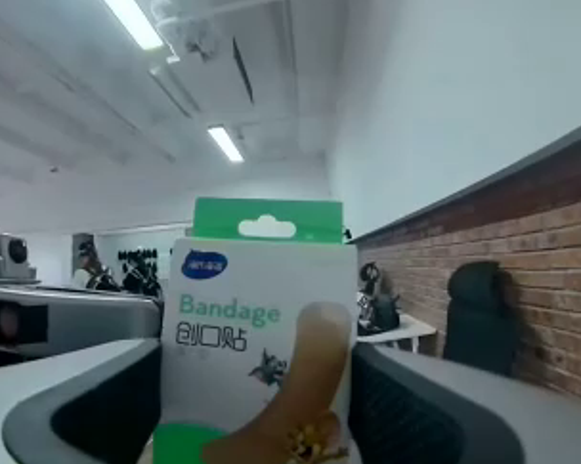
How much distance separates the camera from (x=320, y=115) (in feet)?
12.418

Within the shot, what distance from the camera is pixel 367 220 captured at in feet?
8.655

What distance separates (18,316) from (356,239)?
3.542 m

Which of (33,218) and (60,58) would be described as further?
(33,218)

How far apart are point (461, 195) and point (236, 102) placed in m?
2.360

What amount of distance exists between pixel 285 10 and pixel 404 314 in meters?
2.651

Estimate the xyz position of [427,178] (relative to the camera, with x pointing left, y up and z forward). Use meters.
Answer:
(-0.651, 0.243, 1.287)

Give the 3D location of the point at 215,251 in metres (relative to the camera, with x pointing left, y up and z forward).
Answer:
(0.030, -0.008, 0.110)

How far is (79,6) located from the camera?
155.6 centimetres

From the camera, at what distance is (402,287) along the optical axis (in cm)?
230.9

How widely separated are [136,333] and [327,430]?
0.103m

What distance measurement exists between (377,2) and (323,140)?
3.300 meters

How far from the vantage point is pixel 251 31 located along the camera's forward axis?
85.48 inches

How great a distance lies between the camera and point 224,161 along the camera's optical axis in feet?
16.798

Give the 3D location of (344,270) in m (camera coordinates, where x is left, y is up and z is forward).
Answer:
(-0.021, -0.015, 0.113)

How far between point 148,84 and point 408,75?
9.737ft

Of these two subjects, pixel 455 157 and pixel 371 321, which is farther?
pixel 371 321

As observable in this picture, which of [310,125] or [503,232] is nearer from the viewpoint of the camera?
[503,232]

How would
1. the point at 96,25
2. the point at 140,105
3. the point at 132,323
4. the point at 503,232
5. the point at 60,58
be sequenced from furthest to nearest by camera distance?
the point at 140,105, the point at 60,58, the point at 96,25, the point at 503,232, the point at 132,323

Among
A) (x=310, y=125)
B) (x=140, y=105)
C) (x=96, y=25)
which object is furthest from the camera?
(x=310, y=125)

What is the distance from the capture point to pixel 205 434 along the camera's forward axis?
0.104 m

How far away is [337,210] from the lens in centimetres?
12.7

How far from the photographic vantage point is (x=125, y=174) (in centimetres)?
489.2
